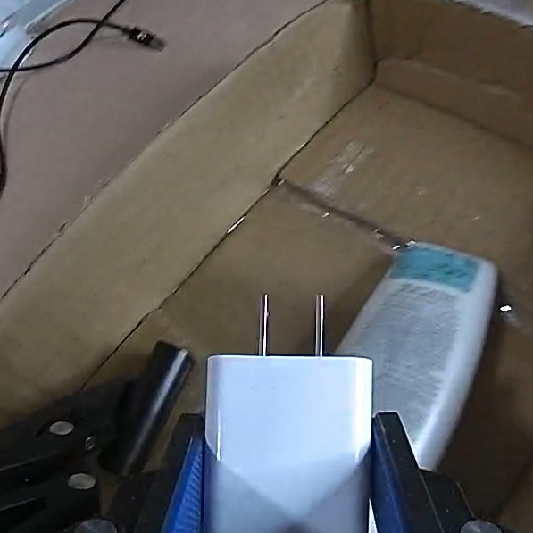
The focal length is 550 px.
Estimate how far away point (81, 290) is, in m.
0.19
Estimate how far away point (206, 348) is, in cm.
20.9
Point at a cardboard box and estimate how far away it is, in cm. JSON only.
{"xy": [395, 116], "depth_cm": 25.1}
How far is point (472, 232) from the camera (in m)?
0.21
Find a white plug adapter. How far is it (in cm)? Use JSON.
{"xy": [286, 422], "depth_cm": 10.4}
